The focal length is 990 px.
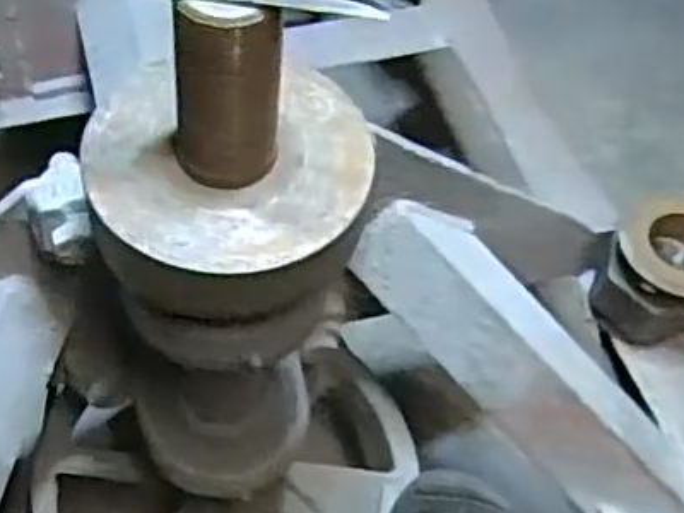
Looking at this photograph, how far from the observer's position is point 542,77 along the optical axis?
1.296m

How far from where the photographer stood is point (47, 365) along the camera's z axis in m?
0.637

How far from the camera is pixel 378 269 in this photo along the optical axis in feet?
2.241

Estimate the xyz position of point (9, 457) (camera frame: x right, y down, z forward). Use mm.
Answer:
(-216, 131, 630)

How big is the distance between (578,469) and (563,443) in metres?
0.022

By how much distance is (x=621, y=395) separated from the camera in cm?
75.0

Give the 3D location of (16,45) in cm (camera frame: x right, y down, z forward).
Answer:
(-28.4, -18.4, 82.9)

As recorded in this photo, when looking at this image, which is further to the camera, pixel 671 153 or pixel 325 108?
pixel 671 153

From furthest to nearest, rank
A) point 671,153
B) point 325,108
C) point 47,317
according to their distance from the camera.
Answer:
point 671,153, point 47,317, point 325,108

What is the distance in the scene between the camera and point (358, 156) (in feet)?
1.589

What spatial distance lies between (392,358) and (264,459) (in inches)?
16.13

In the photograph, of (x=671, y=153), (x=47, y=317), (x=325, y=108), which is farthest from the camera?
(x=671, y=153)

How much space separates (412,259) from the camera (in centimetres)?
67.6

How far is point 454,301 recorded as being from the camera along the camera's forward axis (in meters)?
0.682

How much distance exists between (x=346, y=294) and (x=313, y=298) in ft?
0.712

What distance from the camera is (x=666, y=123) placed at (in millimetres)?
1266

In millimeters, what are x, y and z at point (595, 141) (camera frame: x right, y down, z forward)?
(303, -143, 1276)

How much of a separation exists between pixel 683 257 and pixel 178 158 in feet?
1.413

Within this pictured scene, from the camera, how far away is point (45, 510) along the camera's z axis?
2.490ft

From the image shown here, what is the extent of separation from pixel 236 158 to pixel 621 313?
0.402 m

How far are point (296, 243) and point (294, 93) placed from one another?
0.305ft

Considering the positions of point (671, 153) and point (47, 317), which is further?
point (671, 153)
